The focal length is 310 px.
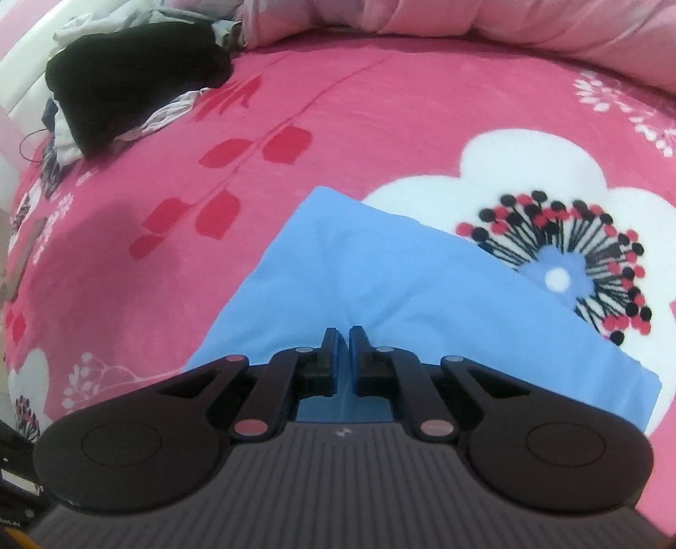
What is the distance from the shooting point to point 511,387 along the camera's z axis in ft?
0.232

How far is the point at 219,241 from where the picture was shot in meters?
0.211

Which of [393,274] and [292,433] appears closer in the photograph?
[292,433]

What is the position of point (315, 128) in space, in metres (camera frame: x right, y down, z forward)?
(-0.024, -0.120, 0.241)

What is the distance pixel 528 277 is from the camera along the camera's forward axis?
15.2 cm

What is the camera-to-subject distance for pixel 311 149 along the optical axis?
23.0cm

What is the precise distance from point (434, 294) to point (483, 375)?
67 millimetres

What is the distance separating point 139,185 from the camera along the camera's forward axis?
28.3 cm

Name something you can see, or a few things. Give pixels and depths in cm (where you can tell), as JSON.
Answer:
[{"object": "black garment", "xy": [126, 76], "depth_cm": 29.2}, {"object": "pink quilt", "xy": [507, 25]}, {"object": "blue garment", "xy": [380, 275], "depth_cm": 15.3}]

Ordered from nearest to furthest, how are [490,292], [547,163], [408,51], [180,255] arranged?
[490,292] → [547,163] → [180,255] → [408,51]

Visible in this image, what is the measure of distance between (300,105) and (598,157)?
10.28 inches

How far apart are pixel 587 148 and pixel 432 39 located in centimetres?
21.1

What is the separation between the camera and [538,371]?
0.378 feet

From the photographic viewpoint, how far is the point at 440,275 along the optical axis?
0.145 metres

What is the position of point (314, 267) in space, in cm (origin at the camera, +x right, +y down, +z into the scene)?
(-1.5, -0.3, 16.4)

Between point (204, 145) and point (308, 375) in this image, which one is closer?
point (308, 375)

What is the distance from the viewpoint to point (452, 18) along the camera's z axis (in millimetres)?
220

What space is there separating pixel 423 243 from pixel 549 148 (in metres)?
0.135
